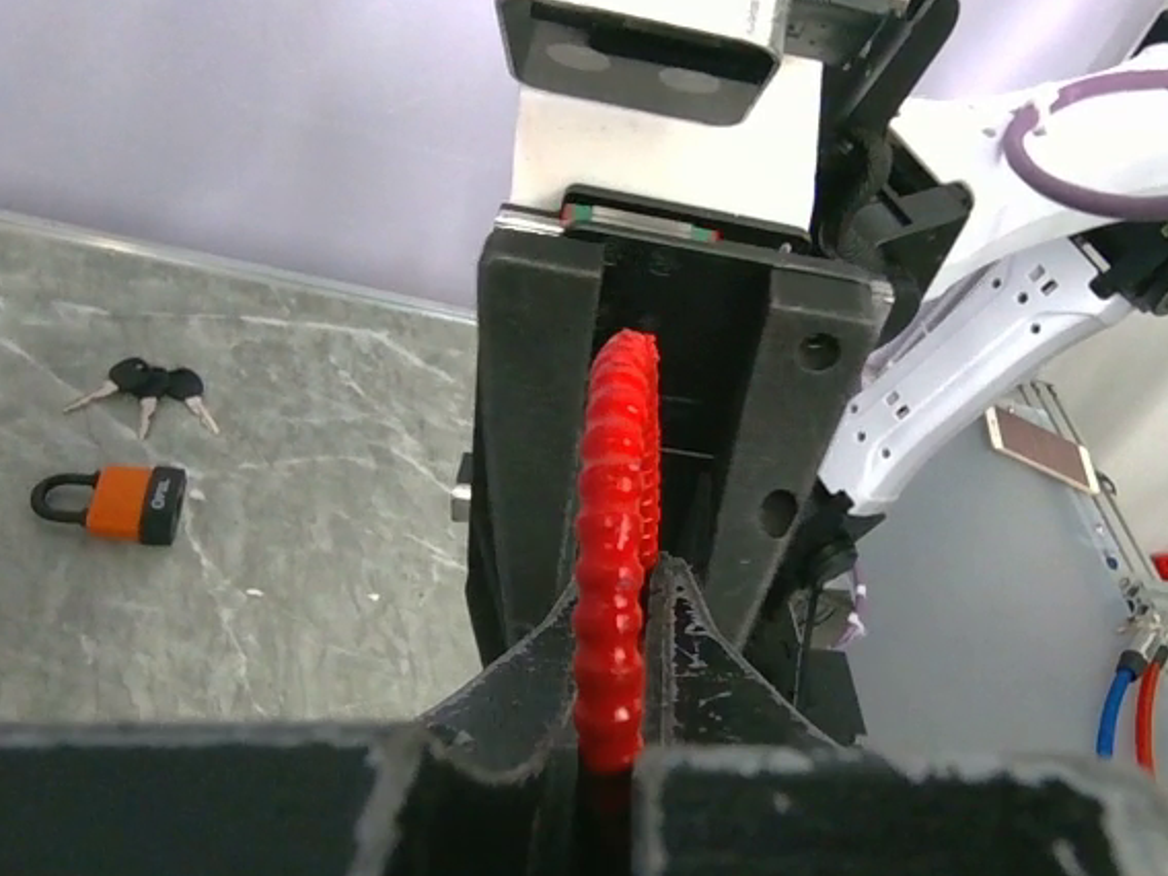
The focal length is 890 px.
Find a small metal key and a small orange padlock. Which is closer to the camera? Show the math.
Small metal key: pixel (184, 391), depth ~ 56.7 cm
Small orange padlock: pixel (134, 494), depth ~ 49.4 cm
Comparison: 49.4 < 56.7
Answer: small orange padlock
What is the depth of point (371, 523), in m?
0.573
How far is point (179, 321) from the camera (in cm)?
60.3
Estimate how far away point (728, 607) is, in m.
0.174
